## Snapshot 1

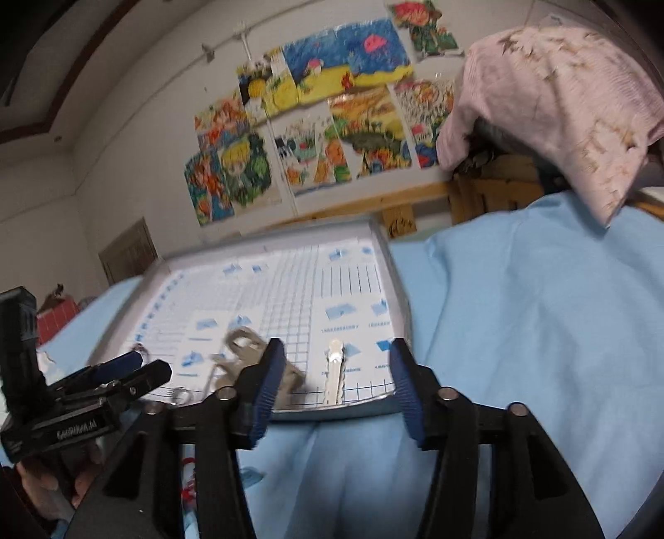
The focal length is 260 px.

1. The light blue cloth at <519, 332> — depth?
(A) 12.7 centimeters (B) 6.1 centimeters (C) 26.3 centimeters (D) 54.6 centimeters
(A)
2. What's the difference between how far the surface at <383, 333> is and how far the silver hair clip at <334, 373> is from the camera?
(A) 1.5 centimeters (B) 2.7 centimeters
(B)
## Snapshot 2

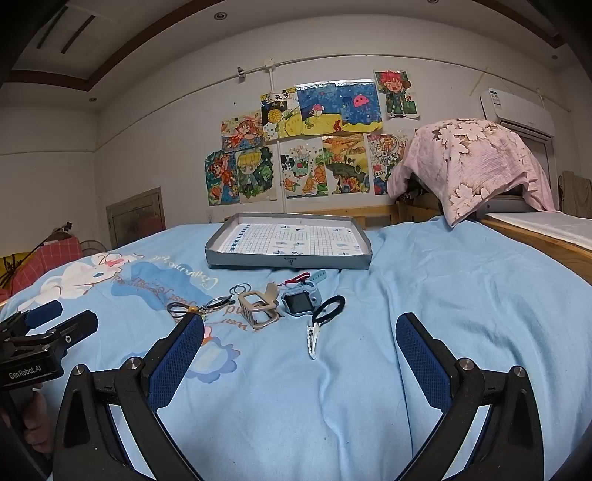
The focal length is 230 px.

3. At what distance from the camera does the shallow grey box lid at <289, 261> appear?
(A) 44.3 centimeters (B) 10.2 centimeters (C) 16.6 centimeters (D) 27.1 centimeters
(A)
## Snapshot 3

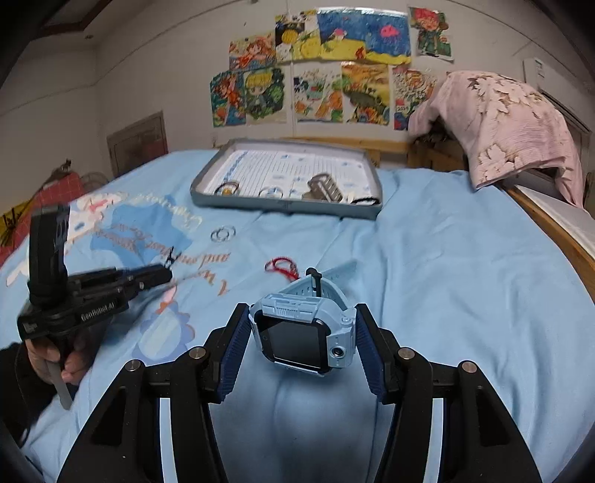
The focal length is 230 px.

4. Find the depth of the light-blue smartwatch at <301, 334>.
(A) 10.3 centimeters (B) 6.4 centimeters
(A)
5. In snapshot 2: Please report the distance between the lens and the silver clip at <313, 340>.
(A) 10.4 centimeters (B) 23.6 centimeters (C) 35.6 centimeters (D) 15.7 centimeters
(B)
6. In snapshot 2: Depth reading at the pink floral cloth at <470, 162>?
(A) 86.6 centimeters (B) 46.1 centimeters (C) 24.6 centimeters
(B)
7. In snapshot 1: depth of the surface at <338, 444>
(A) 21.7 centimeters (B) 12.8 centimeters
(B)
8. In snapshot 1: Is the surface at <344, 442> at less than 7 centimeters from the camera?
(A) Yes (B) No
(B)
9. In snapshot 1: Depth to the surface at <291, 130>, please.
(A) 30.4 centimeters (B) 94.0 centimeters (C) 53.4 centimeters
(B)
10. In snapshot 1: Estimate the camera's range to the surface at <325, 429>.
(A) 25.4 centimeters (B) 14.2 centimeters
(B)
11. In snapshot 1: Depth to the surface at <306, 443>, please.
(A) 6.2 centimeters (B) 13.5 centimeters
(B)
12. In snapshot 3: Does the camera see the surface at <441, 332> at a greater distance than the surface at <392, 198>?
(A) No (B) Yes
(A)
